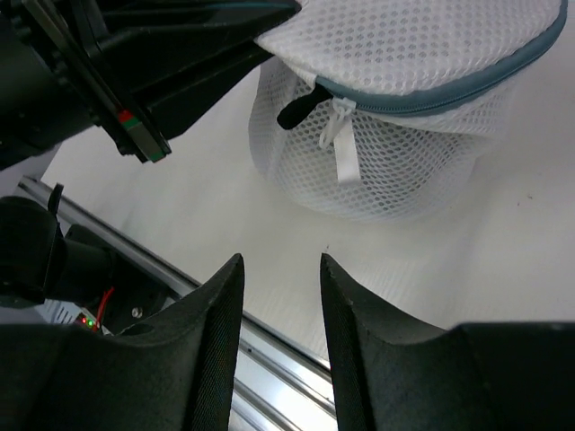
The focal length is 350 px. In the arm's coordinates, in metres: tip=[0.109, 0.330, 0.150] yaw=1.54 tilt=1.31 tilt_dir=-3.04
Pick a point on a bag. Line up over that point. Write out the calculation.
Bag: at (404, 117)
Going straight down, the gripper lands at: (367, 310)
Error right in the image ≈ 0.059 m
Error up in the image ≈ 0.050 m
Image right, in the arm's axes = (cos(yaw), sin(yaw)) = (cos(1.54), sin(1.54)) = (0.031, 1.000)
Image up, in the arm's axes = (-sin(yaw), cos(yaw)) = (-1.000, 0.031)
Move = error right · image right + error up · image up = 0.059 · (0.031, 1.000) + 0.050 · (-1.000, 0.031) = (-0.048, 0.061) m
Target = tip + move = (0.109, 0.330) + (-0.048, 0.061) = (0.061, 0.391) m
Length of the move = √((-0.048)² + 0.061²) = 0.078 m
Lined up before moving (within 0.02 m)? 0.078 ≥ 0.02, so no
